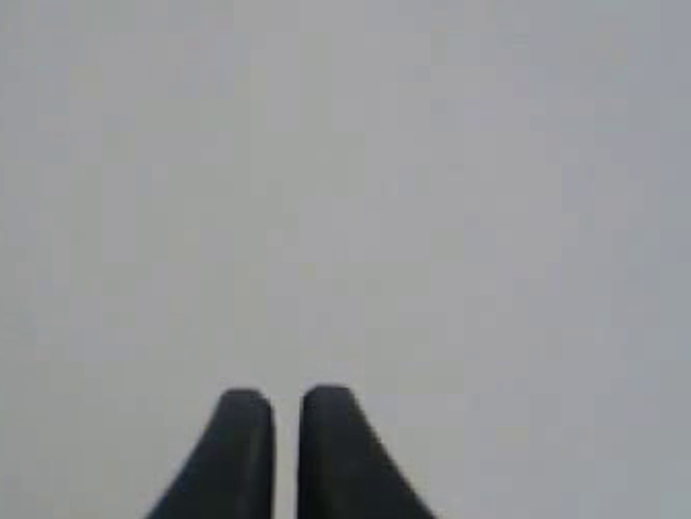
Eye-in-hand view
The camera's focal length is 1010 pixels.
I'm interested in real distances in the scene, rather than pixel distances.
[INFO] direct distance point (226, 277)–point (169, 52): 15 centimetres
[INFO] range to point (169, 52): 64 centimetres
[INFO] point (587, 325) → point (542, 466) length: 10 centimetres
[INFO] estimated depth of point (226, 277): 66 centimetres
